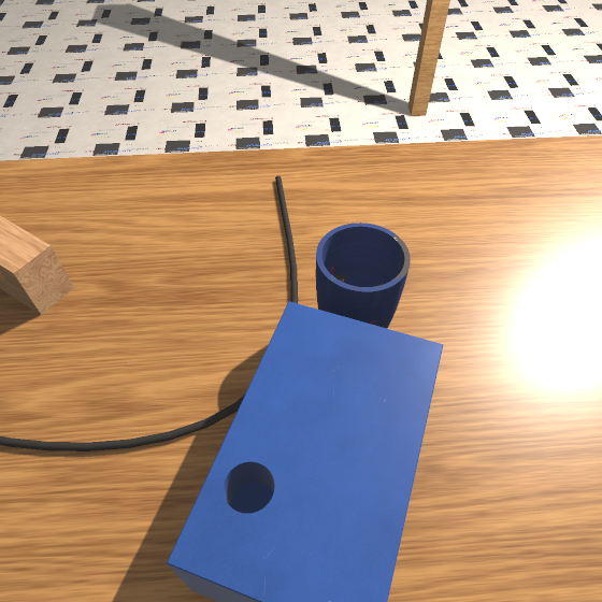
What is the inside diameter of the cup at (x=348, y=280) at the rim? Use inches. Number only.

2.2

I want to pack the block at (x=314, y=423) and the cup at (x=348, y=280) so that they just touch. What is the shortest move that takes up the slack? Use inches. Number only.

0.6

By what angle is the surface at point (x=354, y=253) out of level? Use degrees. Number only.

88

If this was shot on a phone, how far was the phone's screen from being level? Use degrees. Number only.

38

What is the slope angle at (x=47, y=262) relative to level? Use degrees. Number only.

90

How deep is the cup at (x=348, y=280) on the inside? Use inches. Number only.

2.9

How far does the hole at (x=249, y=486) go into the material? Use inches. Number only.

1.2

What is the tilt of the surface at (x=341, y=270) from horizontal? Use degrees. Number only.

85

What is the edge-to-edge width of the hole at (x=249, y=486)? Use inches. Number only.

1.0

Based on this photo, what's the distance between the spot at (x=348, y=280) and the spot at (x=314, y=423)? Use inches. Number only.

6.0

